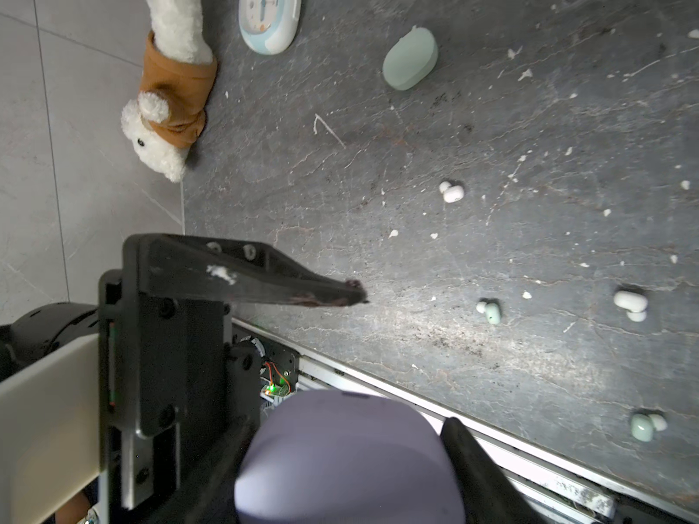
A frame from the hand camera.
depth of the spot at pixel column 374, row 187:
383 mm
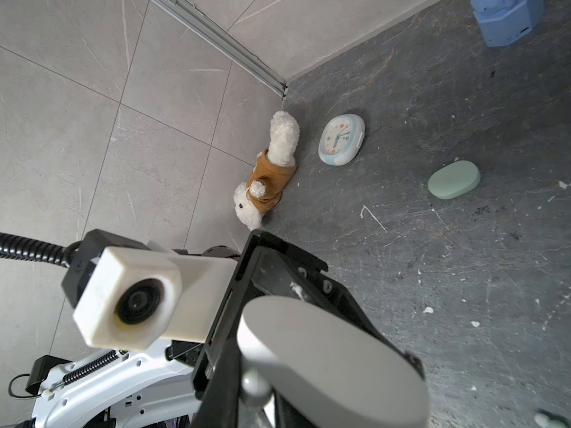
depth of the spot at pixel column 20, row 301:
451 mm
